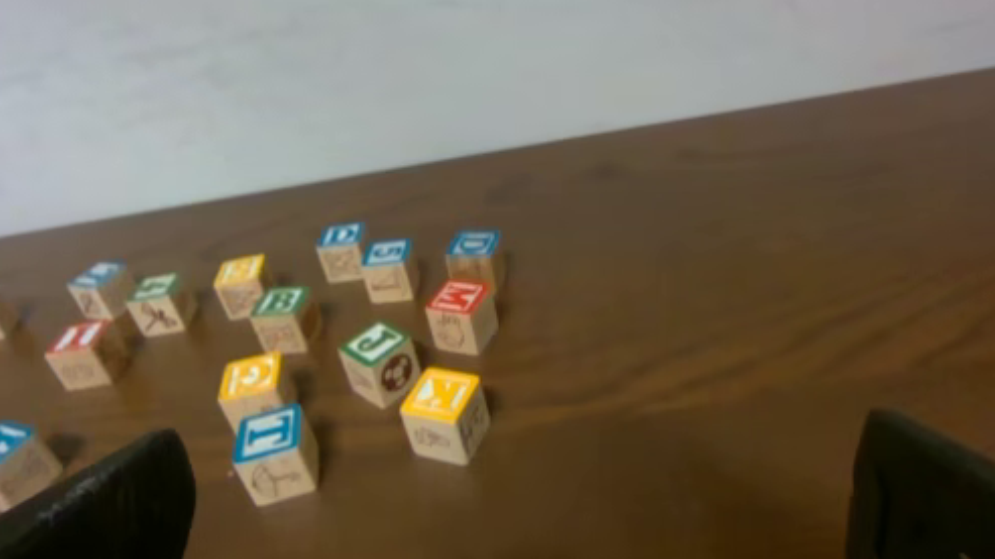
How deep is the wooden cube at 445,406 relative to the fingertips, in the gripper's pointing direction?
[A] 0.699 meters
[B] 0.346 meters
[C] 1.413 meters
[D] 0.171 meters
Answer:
[D]
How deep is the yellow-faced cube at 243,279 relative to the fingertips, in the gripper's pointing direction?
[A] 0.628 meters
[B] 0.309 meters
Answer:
[B]
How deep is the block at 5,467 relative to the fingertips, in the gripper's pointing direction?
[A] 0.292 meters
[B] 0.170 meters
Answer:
[B]
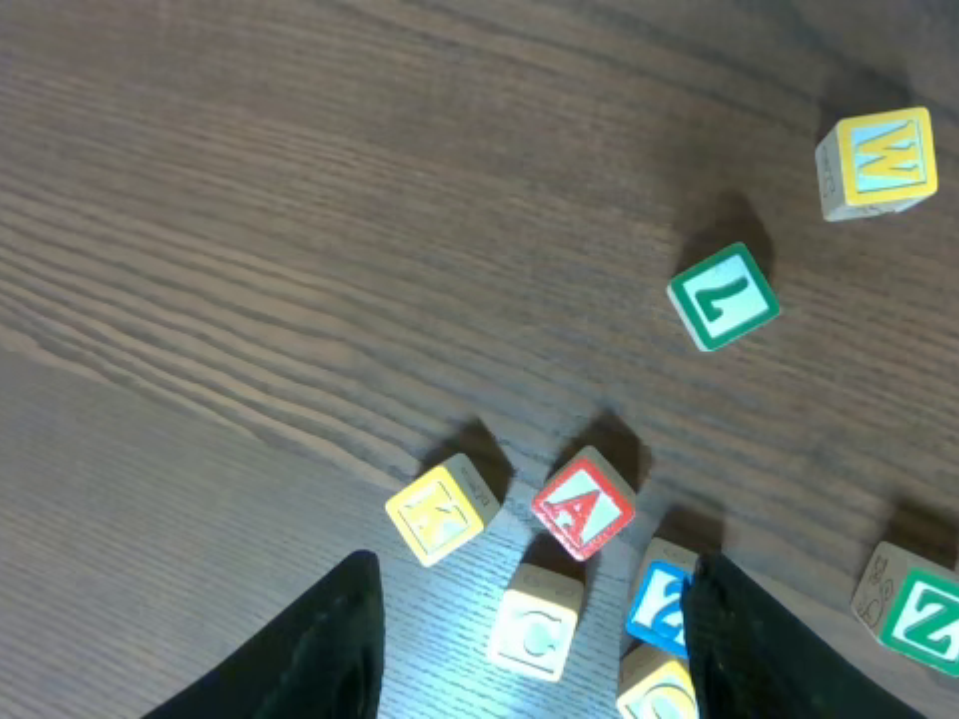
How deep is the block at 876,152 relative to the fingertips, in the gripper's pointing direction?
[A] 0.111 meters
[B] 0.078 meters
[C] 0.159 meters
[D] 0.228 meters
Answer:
[C]
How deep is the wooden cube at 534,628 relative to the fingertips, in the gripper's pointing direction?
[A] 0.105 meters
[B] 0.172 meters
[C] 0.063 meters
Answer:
[A]
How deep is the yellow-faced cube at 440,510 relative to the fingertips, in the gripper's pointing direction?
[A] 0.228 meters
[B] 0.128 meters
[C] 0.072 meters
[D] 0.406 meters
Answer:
[B]
